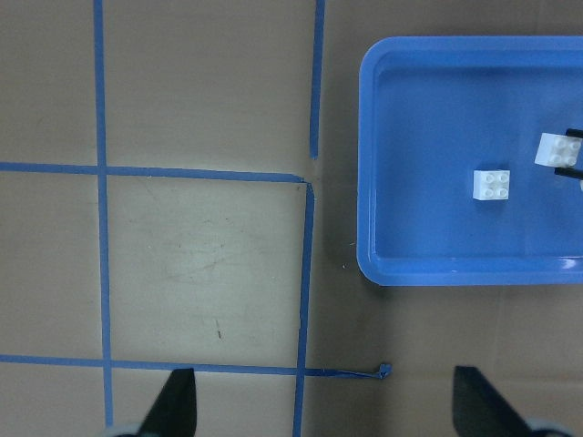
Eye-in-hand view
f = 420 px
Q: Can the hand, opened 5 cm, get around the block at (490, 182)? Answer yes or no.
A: yes
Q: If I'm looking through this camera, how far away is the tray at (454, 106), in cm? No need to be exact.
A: It's 47 cm away.
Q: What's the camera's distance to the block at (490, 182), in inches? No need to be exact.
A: Depth: 18 in.
